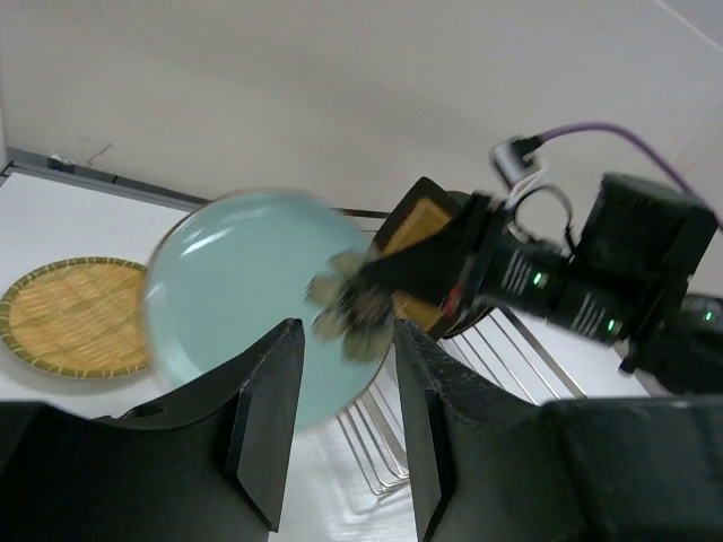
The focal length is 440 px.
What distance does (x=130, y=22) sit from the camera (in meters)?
0.56

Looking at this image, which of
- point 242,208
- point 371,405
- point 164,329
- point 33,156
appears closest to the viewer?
point 164,329

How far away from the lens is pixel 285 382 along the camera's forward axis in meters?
0.12

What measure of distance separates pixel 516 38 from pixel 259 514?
75.5 cm

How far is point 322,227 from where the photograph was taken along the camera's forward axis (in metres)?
0.39

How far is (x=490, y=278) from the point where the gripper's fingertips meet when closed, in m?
0.20

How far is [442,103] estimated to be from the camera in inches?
28.11

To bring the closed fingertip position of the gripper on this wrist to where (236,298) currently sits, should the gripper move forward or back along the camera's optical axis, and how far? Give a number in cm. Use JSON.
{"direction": "forward", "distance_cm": 19.4}

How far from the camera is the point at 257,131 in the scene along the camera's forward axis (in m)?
0.68

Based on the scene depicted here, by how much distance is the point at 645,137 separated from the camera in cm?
83.5

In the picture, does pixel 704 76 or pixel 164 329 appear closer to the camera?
pixel 164 329

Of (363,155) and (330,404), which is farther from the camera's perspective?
(363,155)

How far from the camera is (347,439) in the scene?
0.50m

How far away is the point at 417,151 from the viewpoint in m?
0.76

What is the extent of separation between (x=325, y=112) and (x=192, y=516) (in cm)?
68.9

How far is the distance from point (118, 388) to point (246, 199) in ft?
0.79

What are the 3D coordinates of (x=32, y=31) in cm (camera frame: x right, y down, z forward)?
(-41.6, -30.8, 54.8)

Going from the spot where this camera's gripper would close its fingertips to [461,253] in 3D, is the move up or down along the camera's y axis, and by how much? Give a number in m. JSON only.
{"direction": "up", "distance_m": 0.034}

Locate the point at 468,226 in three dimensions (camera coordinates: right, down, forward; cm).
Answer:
(7.8, -3.9, 33.6)

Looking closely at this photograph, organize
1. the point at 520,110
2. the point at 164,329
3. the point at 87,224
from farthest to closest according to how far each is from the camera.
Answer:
1. the point at 520,110
2. the point at 87,224
3. the point at 164,329

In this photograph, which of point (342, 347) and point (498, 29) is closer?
point (342, 347)

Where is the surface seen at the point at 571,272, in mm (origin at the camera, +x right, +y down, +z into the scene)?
(145, -3, 309)

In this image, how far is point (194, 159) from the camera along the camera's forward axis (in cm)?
69.3

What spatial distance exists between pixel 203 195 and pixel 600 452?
0.77 m

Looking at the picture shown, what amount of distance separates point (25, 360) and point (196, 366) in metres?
0.21

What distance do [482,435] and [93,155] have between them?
2.531 ft

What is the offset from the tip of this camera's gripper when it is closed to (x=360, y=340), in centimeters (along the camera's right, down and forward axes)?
(0.3, 3.5, 20.8)
